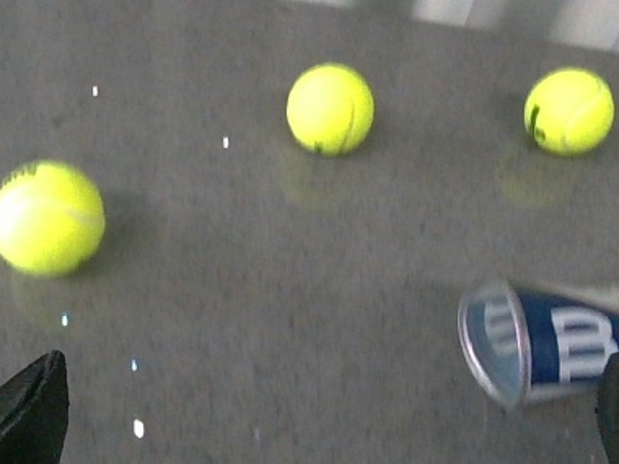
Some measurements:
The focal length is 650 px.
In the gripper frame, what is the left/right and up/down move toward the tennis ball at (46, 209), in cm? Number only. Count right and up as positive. [-13.7, -10.1]
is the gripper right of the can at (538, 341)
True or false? False.
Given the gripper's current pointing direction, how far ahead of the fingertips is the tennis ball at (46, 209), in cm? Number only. 25.9
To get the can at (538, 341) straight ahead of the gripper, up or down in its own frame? down
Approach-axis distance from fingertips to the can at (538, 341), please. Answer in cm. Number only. 18.8
